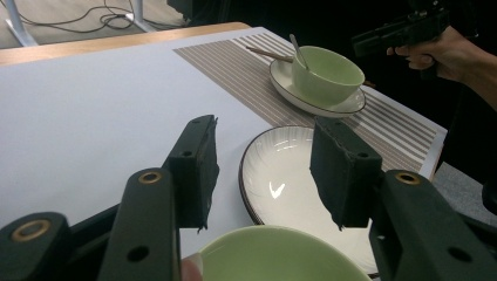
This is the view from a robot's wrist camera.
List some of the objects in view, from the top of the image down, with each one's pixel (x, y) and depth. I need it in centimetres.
- white plate: [280, 72], 47.2 cm
- striped placemat: [395, 131], 45.5 cm
- white plate: [278, 187], 28.1 cm

